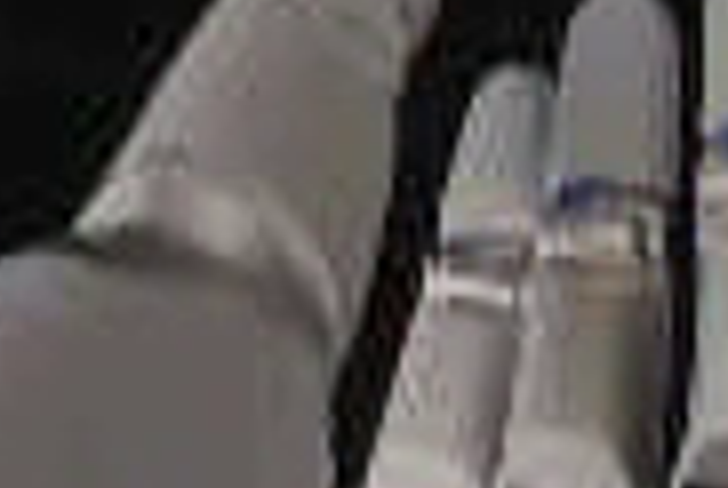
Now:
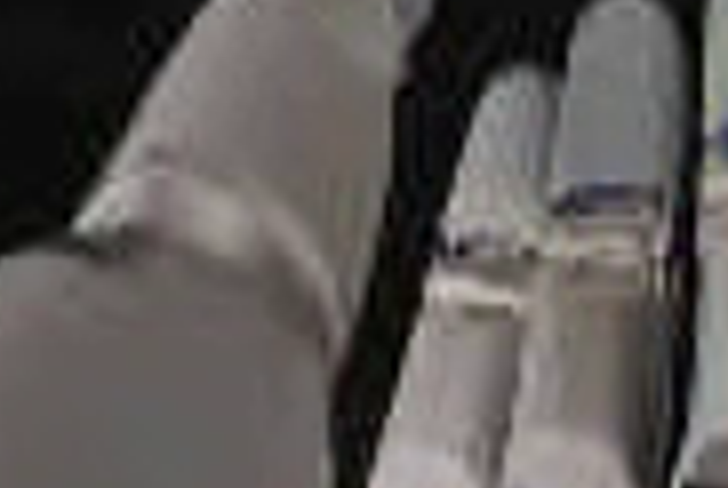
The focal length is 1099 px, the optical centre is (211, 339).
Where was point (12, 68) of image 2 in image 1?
[24, 73]
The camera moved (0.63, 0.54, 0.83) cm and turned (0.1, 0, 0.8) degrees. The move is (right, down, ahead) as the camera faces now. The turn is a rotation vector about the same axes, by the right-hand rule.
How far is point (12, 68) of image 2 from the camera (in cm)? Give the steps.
In image 1: (24, 73)
Lens distortion: too large to triangulate
Depth by eye ≈ 78.6 cm
